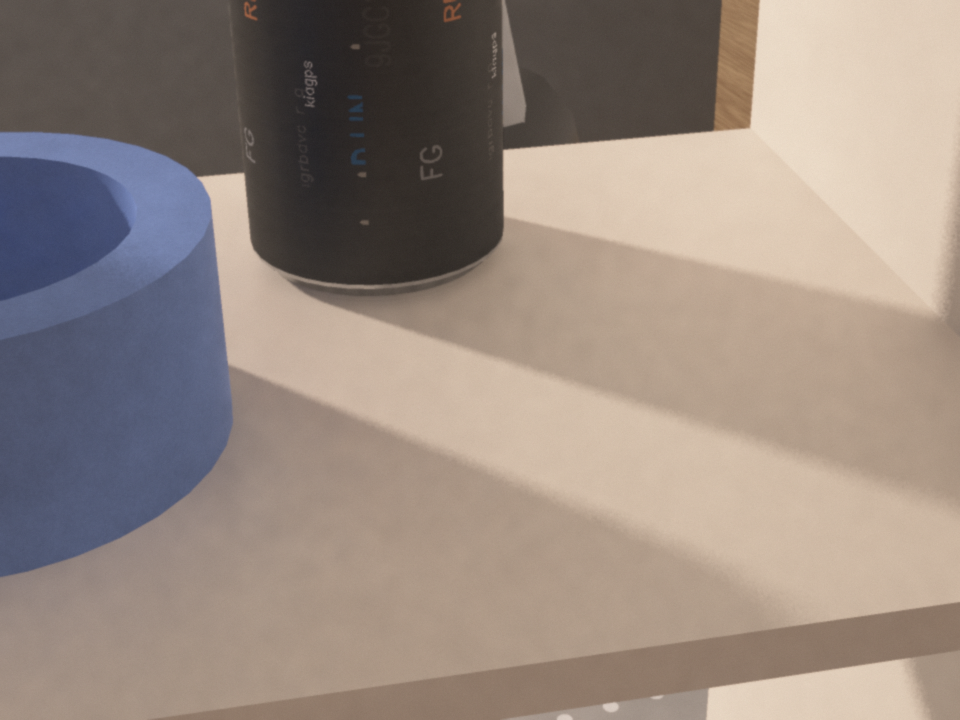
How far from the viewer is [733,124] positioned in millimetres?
3525

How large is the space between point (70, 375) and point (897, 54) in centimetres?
21.6

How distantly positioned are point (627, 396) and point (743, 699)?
247 mm

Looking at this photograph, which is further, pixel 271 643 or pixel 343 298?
pixel 343 298

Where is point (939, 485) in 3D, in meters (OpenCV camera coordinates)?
(0.091, 0.025, 0.310)

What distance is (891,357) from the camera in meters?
0.356

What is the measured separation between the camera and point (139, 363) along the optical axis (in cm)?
28.9

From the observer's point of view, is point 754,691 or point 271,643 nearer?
point 271,643

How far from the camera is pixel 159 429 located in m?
0.298

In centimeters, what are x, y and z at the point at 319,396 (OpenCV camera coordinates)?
(-3.5, 0.8, 34.4)

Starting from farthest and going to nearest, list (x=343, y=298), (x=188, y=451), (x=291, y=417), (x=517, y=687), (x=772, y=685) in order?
(x=772, y=685), (x=343, y=298), (x=291, y=417), (x=188, y=451), (x=517, y=687)

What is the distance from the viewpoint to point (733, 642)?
0.892 feet

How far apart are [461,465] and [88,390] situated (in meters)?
0.078

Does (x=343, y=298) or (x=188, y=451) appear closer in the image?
(x=188, y=451)

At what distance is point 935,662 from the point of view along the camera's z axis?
396mm

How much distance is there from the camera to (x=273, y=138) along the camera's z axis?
37.1cm

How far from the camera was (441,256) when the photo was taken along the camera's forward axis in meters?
0.382

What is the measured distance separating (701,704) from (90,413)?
1.394 ft

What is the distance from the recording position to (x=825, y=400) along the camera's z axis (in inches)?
13.38

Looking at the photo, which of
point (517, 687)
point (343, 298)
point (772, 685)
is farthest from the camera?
point (772, 685)

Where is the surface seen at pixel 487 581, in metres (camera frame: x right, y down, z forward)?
(0.001, 0.040, 0.285)

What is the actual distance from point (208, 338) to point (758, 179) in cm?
19.7

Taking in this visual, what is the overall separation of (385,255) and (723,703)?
0.904 feet
